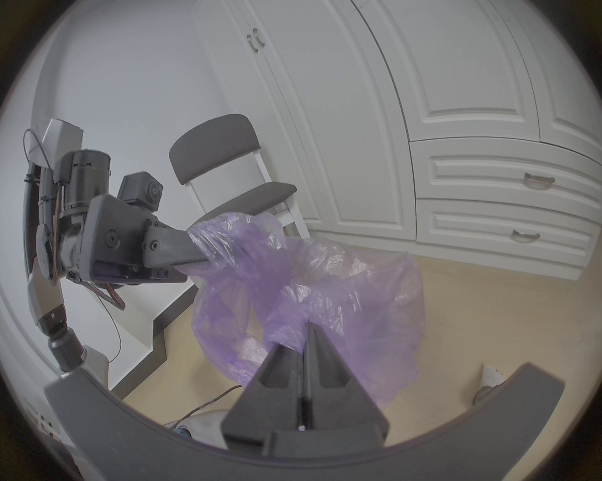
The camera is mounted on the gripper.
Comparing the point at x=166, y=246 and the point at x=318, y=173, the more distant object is the point at x=318, y=173.
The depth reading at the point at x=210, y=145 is 56 centimeters.
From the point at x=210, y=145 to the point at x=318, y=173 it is 48 centimeters.
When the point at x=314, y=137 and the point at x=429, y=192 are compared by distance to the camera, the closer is the point at x=429, y=192.
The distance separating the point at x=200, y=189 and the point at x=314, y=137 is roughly 72 centimeters.
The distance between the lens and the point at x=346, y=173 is 58 centimeters.
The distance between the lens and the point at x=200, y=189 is 85 centimeters.
